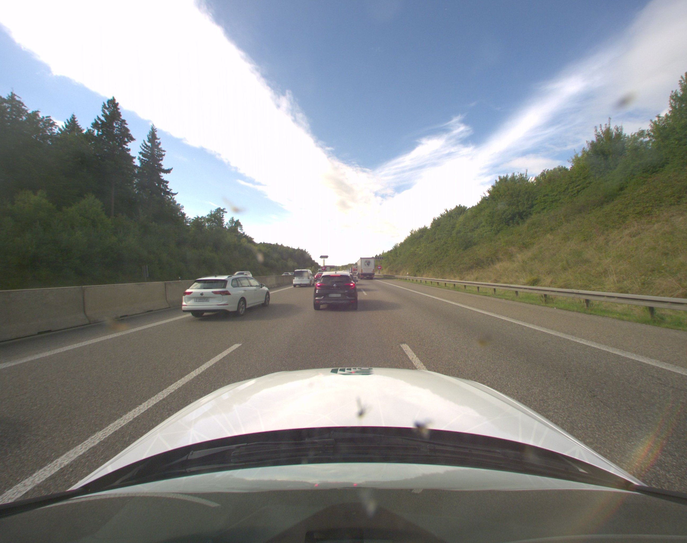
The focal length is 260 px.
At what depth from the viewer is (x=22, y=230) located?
2704 centimetres

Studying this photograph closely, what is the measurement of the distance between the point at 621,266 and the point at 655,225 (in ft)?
13.6

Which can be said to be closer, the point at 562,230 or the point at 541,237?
the point at 562,230

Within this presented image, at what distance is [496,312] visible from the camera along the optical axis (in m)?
8.99

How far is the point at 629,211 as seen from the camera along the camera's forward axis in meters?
16.6

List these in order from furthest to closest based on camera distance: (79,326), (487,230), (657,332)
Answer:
(487,230) > (79,326) > (657,332)

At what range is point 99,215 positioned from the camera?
36343 millimetres

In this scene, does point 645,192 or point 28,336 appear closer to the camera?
point 28,336

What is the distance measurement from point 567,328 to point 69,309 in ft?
45.3

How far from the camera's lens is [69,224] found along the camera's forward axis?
31871 mm

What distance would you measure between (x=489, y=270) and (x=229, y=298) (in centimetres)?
2305

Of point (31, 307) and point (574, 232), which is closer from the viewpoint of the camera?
point (31, 307)

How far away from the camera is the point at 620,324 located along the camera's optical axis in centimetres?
692

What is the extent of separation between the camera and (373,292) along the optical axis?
60.8 feet

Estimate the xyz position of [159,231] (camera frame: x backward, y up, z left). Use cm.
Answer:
(-5281, 777, 3888)

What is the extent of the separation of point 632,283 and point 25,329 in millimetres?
20949

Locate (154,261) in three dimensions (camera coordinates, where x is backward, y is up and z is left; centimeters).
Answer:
(-3947, 122, 2977)

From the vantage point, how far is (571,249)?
17.7 metres

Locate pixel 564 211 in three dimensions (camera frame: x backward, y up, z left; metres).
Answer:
(-25.20, 5.68, -21.23)

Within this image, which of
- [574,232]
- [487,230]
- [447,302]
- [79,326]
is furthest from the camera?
[487,230]

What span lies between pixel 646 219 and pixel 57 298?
26687mm

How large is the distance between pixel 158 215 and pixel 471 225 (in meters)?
83.2

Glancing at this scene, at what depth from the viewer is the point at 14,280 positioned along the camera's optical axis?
2257 centimetres
